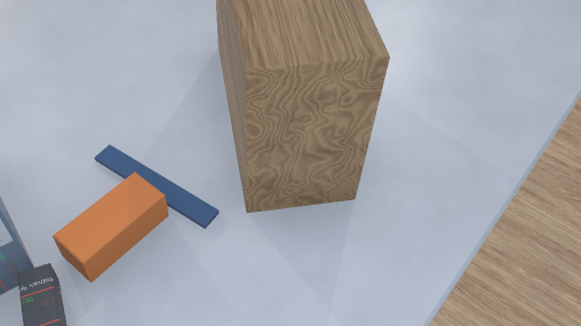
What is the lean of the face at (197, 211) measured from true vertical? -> 90°.
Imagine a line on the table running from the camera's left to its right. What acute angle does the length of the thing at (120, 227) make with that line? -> 51°.
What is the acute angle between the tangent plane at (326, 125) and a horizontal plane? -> 90°.
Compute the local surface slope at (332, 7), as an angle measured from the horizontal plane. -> 0°.
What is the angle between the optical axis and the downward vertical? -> 39°.
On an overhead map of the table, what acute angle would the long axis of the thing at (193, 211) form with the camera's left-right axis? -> 33°.
